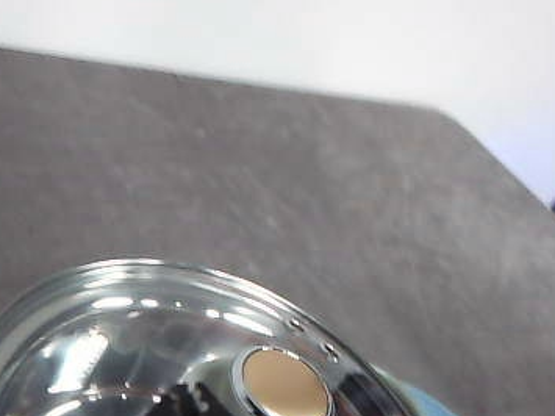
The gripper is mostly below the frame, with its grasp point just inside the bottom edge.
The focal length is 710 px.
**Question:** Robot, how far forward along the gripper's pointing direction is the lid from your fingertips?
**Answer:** Approximately 20.3 cm.

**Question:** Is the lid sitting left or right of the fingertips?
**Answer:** Left for the lid.

